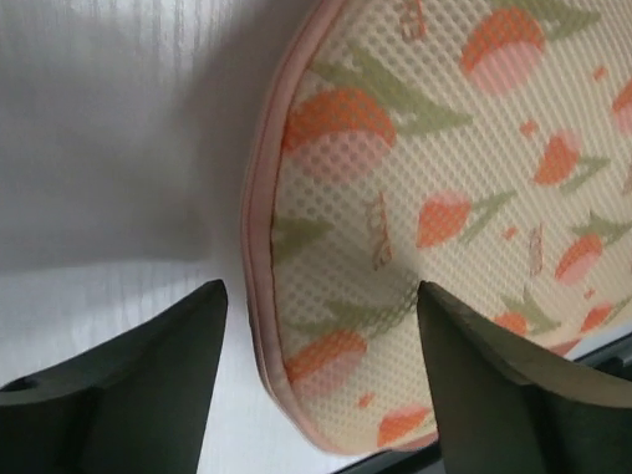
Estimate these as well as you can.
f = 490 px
Q: distance between pixel [5, 361] and the laundry bag at [485, 177]? A rough figure will do.
Answer: about 149 mm
Which one is closer to the lens, pixel [65, 27] or the laundry bag at [485, 177], in this image?
Answer: pixel [65, 27]
distance pixel [65, 27] and pixel [366, 142]
A rough figure will do.
Answer: about 73 mm
As seen in the photo, which lies farther from the camera: pixel [169, 23] or pixel [454, 182]?
Answer: pixel [454, 182]
I need to know which is nearer the camera, pixel [39, 37] or pixel [130, 158].
Answer: pixel [39, 37]
Between pixel [130, 158] and pixel [169, 23], what's the distance? A rough figure will do.
Answer: about 36 mm
Determine whether pixel [5, 361] is located at a distance greater than 70 mm from the camera. True or false?
Answer: true
How far away does pixel [366, 142] sit from the point where this was shot? A rough figure will do.
Answer: about 121 mm
